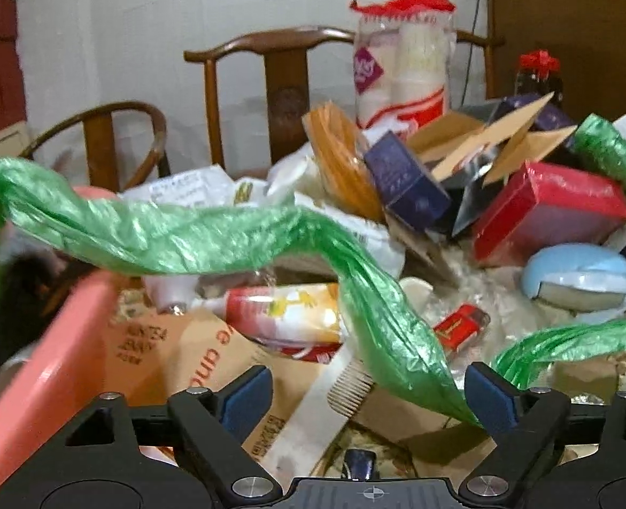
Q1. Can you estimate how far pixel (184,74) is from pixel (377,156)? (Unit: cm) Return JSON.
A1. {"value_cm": 118.1}

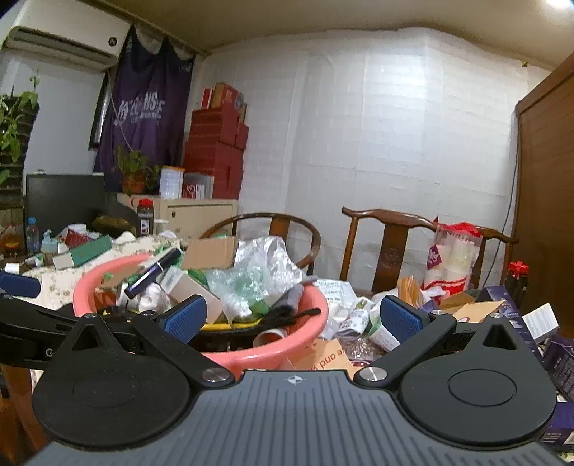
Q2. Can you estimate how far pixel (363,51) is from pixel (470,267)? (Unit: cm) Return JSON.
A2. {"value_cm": 154.2}

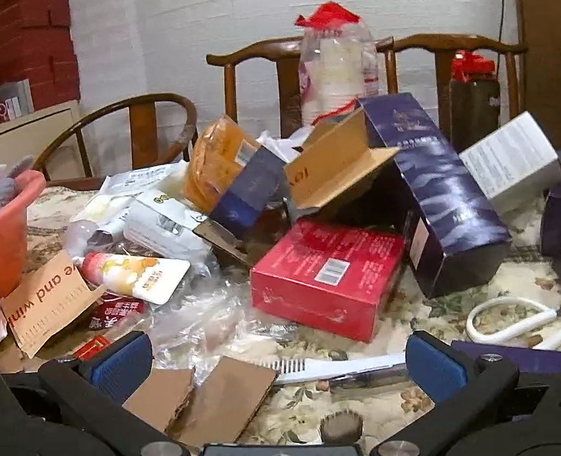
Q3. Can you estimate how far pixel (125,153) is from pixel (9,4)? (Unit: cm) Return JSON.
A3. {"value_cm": 86.0}

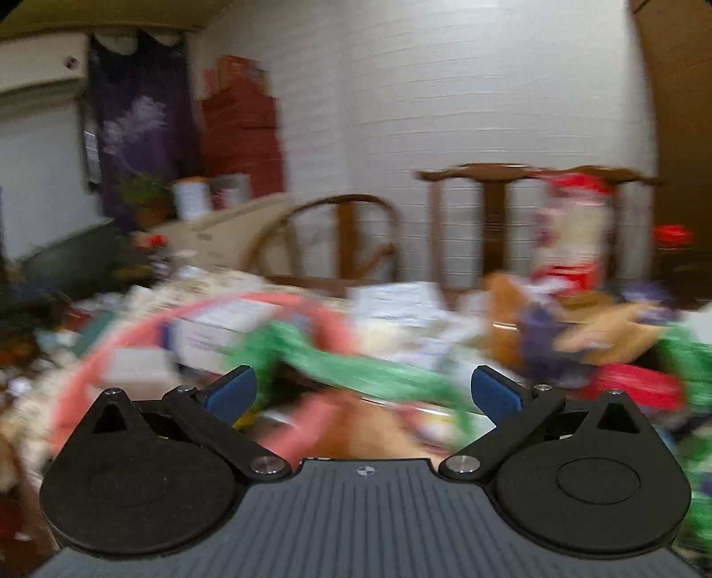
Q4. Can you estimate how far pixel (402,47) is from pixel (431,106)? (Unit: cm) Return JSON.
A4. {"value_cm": 32.0}

